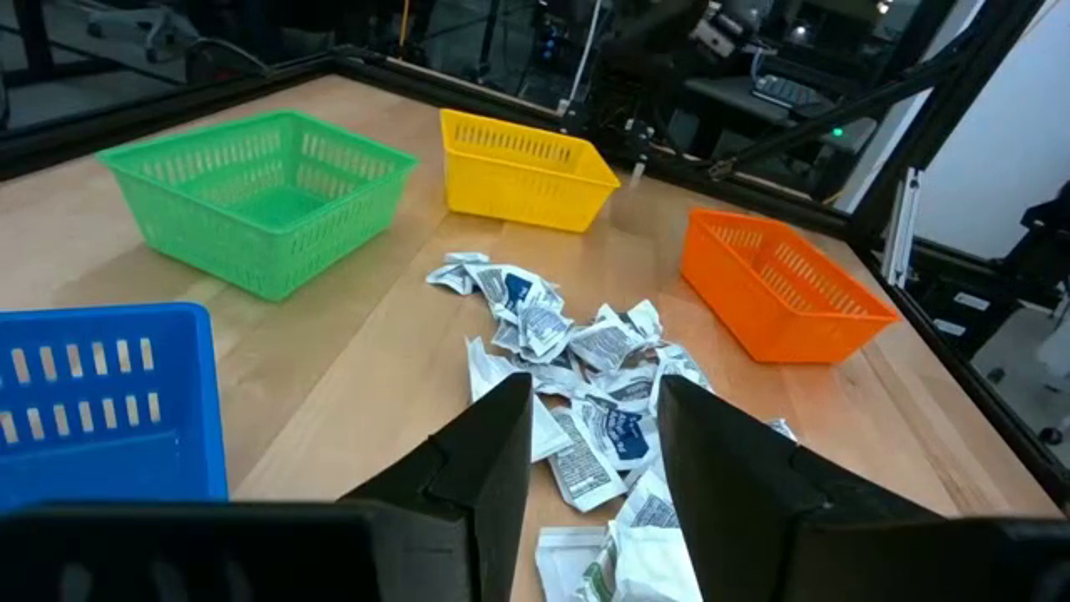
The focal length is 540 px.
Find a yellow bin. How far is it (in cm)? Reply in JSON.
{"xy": [529, 176], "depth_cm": 41.7}
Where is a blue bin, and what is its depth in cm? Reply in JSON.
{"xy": [109, 393], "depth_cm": 20.1}
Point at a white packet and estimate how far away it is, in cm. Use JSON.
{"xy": [585, 475], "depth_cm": 25.1}
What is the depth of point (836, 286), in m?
0.451
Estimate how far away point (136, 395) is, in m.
0.206
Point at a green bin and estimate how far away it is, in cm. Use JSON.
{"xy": [261, 193], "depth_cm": 39.9}
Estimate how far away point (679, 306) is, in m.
0.437
